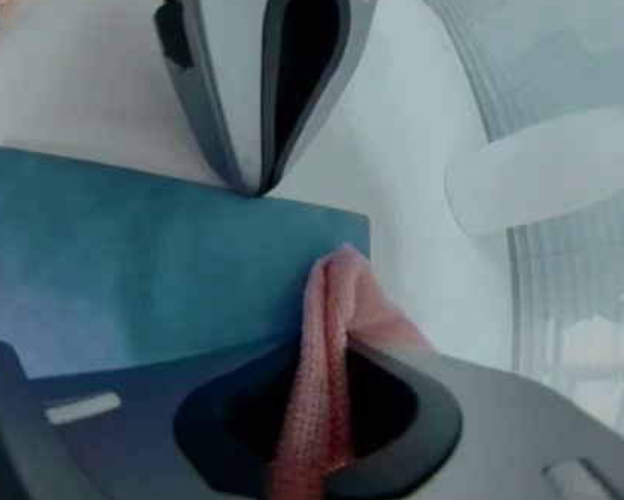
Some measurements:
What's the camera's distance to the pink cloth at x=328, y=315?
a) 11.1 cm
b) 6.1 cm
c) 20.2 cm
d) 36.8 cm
a

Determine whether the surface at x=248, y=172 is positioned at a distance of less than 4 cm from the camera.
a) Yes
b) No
b

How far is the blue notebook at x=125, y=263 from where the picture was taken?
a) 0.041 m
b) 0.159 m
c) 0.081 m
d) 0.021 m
c

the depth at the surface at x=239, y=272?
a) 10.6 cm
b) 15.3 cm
a

